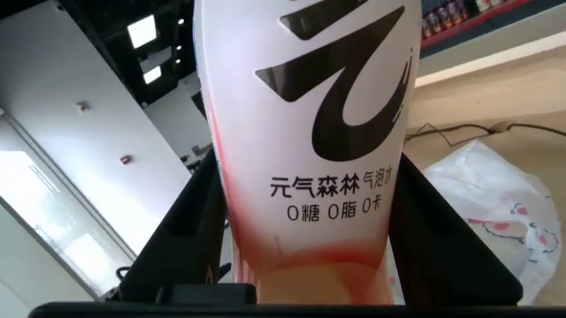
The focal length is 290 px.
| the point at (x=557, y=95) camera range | 0.469 m. |
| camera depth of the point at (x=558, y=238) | 0.307 m. |
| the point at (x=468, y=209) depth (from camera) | 0.383 m. |
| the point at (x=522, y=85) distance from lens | 0.501 m. |
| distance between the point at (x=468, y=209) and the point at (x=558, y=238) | 0.091 m. |
